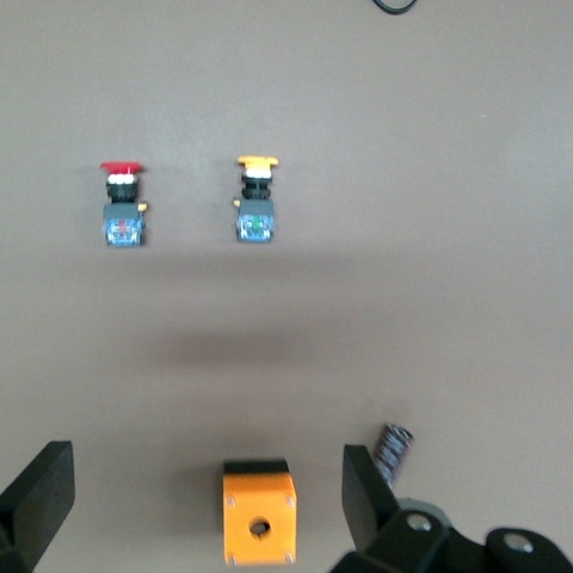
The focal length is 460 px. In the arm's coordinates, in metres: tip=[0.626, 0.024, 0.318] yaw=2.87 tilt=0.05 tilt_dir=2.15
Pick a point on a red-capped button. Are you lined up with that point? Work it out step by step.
Red-capped button: pixel (122, 208)
Where the gripper would land: (217, 300)
Offset right in the image ~ -0.088 m
Offset up in the image ~ 0.095 m
Image right, in the arm's axes = (cos(yaw), sin(yaw)) = (cos(2.87), sin(2.87)) = (-0.963, 0.268)
Image up, in the arm's axes = (-sin(yaw), cos(yaw)) = (-0.268, -0.963)
Move = offset right * image right + offset up * image up = -0.088 * (-0.963, 0.268) + 0.095 * (-0.268, -0.963) = (0.059, -0.115) m
Target = tip + move = (0.626, 0.024) + (0.059, -0.115) = (0.685, -0.091) m
Distance to move = sqrt(0.059**2 + (-0.115)**2) = 0.129 m
Lined up (within 0.02 m)? 0.129 >= 0.02, so no
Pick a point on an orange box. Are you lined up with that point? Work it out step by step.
Orange box: pixel (259, 510)
Where the gripper would land: (217, 300)
Offset right in the image ~ 0.037 m
Offset up in the image ~ -0.205 m
Image right, in the arm's axes = (cos(yaw), sin(yaw)) = (cos(2.87), sin(2.87)) = (-0.963, 0.268)
Image up, in the arm's axes = (-sin(yaw), cos(yaw)) = (-0.268, -0.963)
Move = offset right * image right + offset up * image up = 0.037 * (-0.963, 0.268) + (-0.205) * (-0.268, -0.963) = (0.019, 0.207) m
Target = tip + move = (0.626, 0.024) + (0.019, 0.207) = (0.645, 0.231) m
Distance to move = sqrt(0.019**2 + 0.207**2) = 0.208 m
Lined up (within 0.02 m)? 0.208 >= 0.02, so no
